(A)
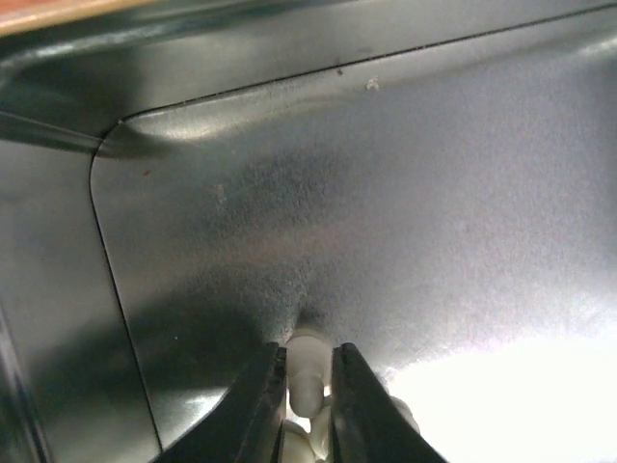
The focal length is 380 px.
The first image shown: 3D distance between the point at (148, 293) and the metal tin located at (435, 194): 84 mm
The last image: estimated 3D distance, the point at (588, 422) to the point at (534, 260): 53 mm
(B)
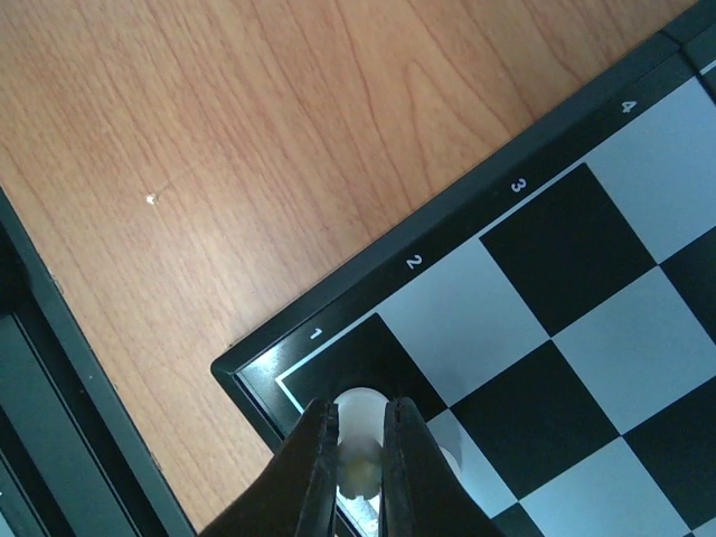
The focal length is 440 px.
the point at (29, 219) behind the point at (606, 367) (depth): 23 mm
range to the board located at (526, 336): 110 mm
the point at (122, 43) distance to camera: 126 mm
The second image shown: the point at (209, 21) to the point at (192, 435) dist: 123 mm
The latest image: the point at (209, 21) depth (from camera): 123 mm
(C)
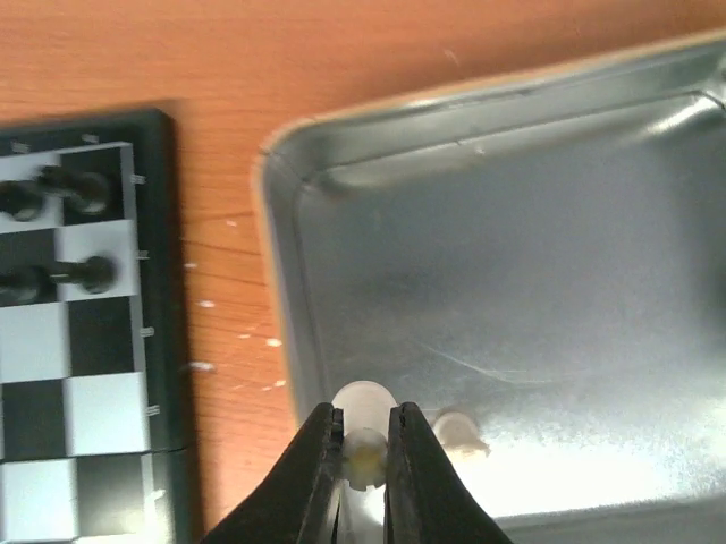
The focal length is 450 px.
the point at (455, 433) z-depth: 167 mm
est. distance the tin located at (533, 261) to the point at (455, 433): 74 mm
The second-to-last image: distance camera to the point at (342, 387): 114 mm
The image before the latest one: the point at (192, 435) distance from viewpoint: 136 mm
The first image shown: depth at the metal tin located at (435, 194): 104 mm
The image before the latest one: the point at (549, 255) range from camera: 108 mm
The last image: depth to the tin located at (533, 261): 178 mm
